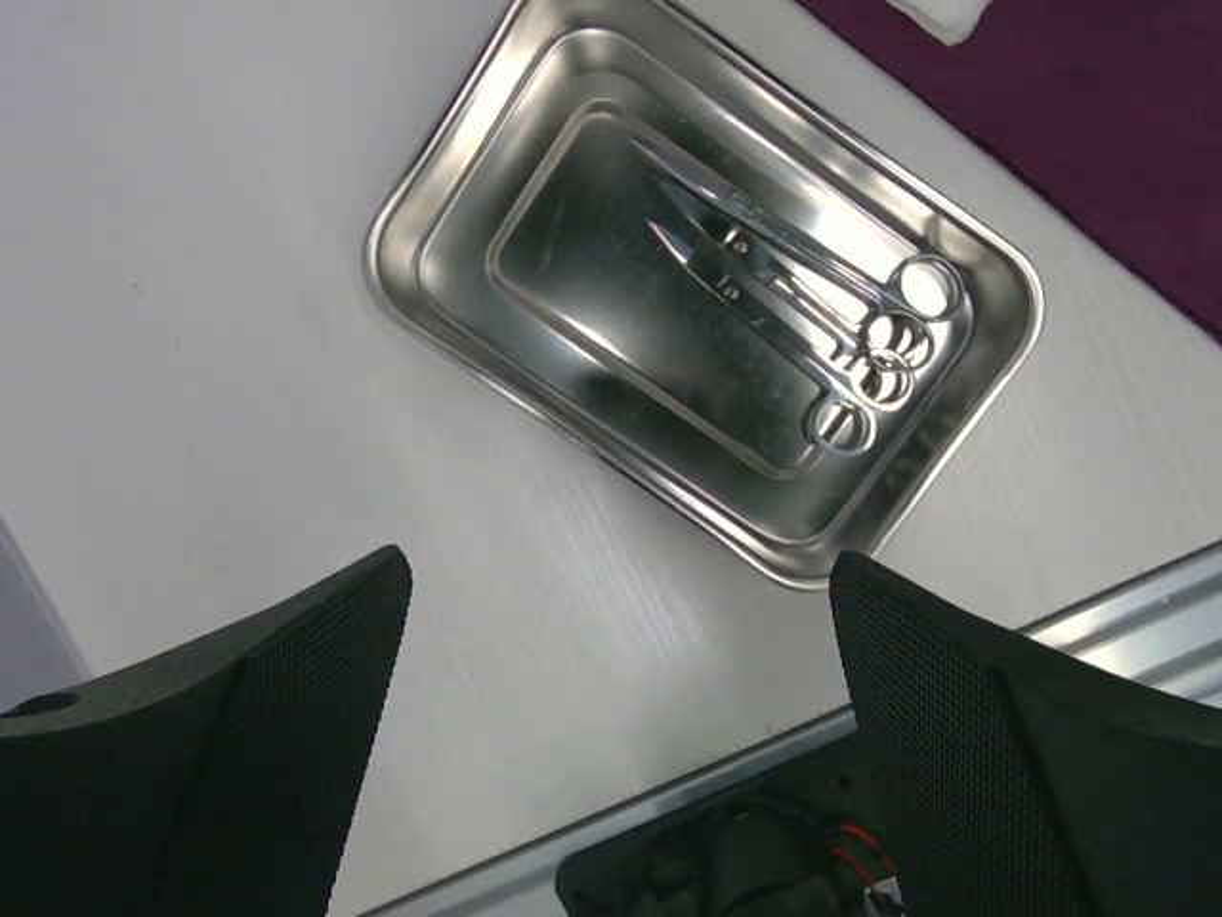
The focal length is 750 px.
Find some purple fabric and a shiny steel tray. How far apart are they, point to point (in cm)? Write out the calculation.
Purple fabric: at (1093, 96), depth ≈ 30.9 cm
Shiny steel tray: at (524, 249), depth ≈ 32.7 cm
Offset across the image ≈ 24.8 cm
Depth offset = 32.7 - 30.9 = 1.8 cm
Total distance = √(offset across the image² + depth offset²) = √(24.8² + 1.8²) = 24.9 cm
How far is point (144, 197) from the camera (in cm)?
33.1
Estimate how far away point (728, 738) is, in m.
0.36
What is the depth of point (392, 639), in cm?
14.0
